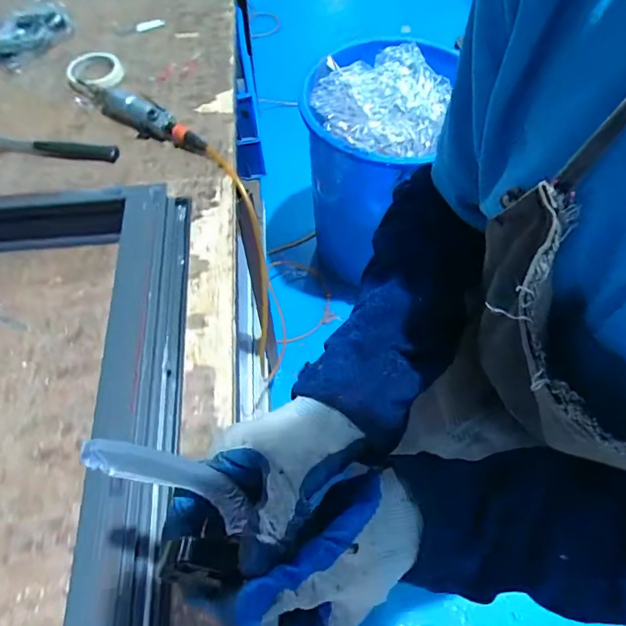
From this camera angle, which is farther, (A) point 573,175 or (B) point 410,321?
(B) point 410,321

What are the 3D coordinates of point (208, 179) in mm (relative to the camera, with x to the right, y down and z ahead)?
(-163, -208, 679)

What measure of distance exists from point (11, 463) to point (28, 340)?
0.154 meters

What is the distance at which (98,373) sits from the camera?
53.4 centimetres

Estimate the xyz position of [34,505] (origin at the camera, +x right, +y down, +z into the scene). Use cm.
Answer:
(-29.3, 20.2, 45.8)

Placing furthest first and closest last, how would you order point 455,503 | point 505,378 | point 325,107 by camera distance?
1. point 325,107
2. point 505,378
3. point 455,503

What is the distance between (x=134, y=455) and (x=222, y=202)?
47.4 centimetres

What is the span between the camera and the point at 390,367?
0.289m

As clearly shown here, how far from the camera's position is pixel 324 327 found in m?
1.461

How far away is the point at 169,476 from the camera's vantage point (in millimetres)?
257

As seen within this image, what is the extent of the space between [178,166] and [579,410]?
2.164 feet

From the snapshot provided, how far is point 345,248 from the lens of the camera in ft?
4.774

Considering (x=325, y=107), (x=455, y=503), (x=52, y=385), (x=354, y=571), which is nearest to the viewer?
(x=354, y=571)

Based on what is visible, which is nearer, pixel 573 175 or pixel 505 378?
pixel 573 175

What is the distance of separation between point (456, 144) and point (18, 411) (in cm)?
54.0

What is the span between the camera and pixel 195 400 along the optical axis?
516 mm

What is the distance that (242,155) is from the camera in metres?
1.381

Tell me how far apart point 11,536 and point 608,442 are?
1.758ft

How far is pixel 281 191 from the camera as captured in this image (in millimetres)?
1662

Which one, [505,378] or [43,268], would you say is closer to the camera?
[505,378]

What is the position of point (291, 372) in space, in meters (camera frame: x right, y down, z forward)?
(-0.068, 0.187, 1.360)

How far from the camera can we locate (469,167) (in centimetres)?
32.8

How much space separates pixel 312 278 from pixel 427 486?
126.9cm
